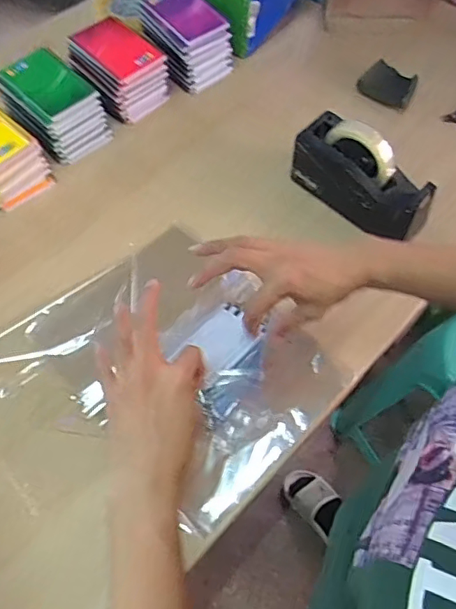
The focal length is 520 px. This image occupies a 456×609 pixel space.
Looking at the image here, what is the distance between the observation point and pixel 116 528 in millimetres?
395

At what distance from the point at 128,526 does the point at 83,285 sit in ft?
1.341

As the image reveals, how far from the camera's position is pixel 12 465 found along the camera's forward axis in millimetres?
642

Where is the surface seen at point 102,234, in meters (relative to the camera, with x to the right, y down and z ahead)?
(-0.186, -0.106, 0.787)

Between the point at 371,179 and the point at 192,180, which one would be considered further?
the point at 192,180

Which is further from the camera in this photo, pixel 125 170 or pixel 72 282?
pixel 125 170

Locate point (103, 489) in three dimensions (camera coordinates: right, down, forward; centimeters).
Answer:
(-14.0, 20.8, 62.4)

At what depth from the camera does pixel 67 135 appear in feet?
2.676

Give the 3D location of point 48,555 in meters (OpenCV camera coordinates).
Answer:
(-0.196, 0.274, 0.611)

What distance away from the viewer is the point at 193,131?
905mm

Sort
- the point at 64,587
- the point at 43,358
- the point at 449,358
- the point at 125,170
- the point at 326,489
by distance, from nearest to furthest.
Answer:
the point at 64,587 < the point at 43,358 < the point at 125,170 < the point at 449,358 < the point at 326,489

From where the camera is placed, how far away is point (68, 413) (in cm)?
66.1

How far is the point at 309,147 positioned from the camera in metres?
0.737

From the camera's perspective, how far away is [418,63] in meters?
1.097

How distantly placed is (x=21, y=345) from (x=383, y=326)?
1.553 ft

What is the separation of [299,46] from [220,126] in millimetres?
276

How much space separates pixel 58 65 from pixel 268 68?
388 mm

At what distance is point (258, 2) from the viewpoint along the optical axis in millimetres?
879

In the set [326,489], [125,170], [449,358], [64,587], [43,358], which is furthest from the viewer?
[326,489]

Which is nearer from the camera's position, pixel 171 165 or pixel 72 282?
pixel 72 282

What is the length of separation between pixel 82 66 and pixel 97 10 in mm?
214

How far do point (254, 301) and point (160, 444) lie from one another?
0.151m

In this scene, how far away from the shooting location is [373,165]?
2.351 feet
